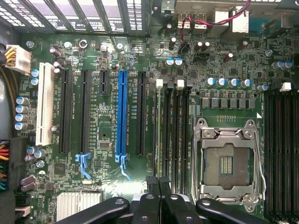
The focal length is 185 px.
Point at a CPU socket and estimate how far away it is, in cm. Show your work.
Location: (226, 161)
Endpoints: (191, 164), (261, 166)
Span in the image = √((261 − 191)² + (166 − 164)²) = 70 px
Actual span ≈ 7.9 cm
Distance = focal length × actual span / span in the image = 185 × 7.9 / 70 = 20.9 cm
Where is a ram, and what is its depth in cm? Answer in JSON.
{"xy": [158, 131], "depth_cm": 19.7}
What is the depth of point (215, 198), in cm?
19.8
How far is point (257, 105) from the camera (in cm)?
20.8
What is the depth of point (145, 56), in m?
0.207
